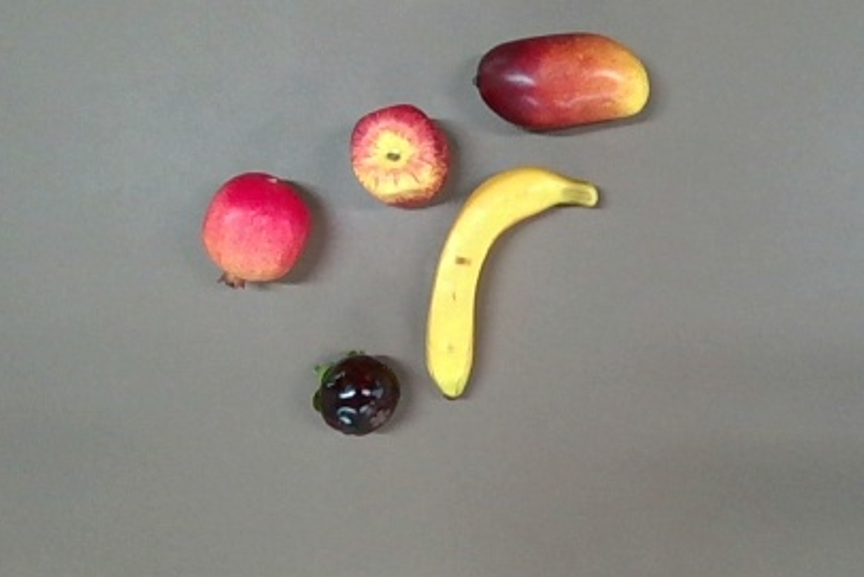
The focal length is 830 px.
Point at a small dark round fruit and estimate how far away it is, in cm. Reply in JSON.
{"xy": [358, 392], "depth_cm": 60.8}
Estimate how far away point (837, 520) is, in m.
0.64
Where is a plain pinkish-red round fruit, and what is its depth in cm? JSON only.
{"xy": [256, 228], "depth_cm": 58.2}
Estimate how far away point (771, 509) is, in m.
0.64
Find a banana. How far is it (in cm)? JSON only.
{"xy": [471, 279], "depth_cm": 60.5}
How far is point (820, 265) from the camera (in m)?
0.62
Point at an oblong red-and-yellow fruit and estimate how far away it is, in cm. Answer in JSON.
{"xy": [562, 81], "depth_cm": 57.0}
